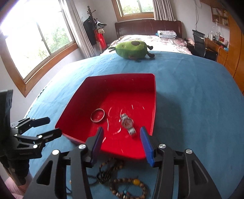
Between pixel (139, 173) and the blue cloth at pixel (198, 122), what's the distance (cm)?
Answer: 20.1 cm
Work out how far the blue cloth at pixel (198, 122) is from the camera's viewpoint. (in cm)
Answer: 19.2 cm
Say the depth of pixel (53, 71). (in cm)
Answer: 122.2 cm
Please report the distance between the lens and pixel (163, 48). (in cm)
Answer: 128.0 cm
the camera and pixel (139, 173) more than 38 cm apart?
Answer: No
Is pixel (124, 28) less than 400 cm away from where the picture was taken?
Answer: Yes
